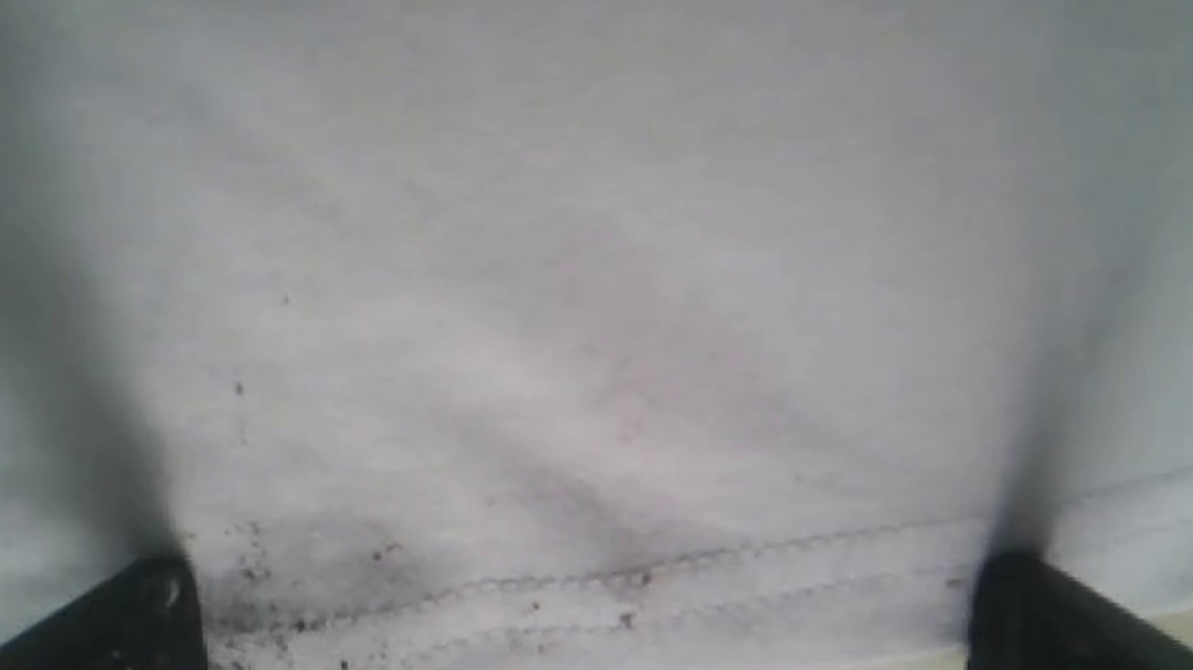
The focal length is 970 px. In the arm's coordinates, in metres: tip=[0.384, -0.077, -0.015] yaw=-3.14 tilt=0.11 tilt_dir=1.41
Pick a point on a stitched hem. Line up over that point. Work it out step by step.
Stitched hem: pixel (609, 580)
Spot straight below the gripper: (598, 627)
Offset right in the picture ≈ 0.001 m
Offset up in the picture ≈ 0.006 m
Picture right, in the arm's axes = (cos(yaw), sin(yaw)) = (cos(-3.14), sin(-3.14)) = (-1.000, -0.002)
Picture up, in the arm's axes = (-sin(yaw), cos(yaw)) = (0.002, -1.000)
Move = offset right * picture right + offset up * picture up = 0.001 * (-1.000, -0.002) + 0.006 * (0.002, -1.000) = (-0.001, -0.006) m
New position = tip + move = (0.384, -0.077) + (-0.001, -0.006) = (0.383, -0.083) m
Length of the move = sqrt((-0.001)^2 + (-0.006)^2) = 0.006 m
Already lined up (within 0.02 m)? 0.006 < 0.02, so yes
